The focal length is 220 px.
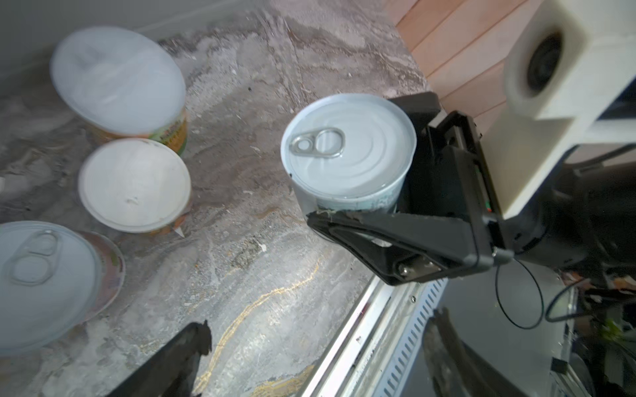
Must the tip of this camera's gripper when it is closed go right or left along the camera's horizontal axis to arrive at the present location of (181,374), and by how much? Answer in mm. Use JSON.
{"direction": "left", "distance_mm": 45}

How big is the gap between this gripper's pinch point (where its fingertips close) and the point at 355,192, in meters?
0.065

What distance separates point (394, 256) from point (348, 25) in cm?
42.6

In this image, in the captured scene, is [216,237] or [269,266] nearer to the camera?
[216,237]

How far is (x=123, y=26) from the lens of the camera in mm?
218

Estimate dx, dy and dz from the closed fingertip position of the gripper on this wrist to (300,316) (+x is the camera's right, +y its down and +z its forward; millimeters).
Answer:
(-13, 78, 181)

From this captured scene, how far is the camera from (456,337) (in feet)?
0.262

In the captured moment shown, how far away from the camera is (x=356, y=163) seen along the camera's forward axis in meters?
0.124

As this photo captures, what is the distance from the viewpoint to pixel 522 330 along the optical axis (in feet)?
1.585

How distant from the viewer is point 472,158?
5.40 inches

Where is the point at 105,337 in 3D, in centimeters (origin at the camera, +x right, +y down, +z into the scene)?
(-18.1, 10.9, 19.5)

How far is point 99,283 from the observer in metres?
0.156

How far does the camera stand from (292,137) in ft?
0.443

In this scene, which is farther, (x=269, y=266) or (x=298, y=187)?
(x=269, y=266)

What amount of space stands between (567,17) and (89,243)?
0.270 meters

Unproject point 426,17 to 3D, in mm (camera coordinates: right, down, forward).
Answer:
(255, -389, 495)

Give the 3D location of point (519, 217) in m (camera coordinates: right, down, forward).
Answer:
(0.134, 0.008, 0.143)

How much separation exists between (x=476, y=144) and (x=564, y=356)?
730mm

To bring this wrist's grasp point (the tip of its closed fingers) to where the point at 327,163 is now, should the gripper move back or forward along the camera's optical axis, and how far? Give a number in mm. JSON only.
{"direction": "forward", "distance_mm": 32}

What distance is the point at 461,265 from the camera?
109 millimetres

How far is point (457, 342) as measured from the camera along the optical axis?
77mm

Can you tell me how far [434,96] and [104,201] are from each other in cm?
23.7

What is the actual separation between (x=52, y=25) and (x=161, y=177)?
147 millimetres

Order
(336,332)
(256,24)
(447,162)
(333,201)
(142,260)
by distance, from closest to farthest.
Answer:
(333,201), (447,162), (142,260), (336,332), (256,24)

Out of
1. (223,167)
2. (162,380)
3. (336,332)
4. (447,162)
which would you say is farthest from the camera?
(336,332)

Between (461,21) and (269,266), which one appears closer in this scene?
(269,266)

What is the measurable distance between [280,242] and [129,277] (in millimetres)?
150
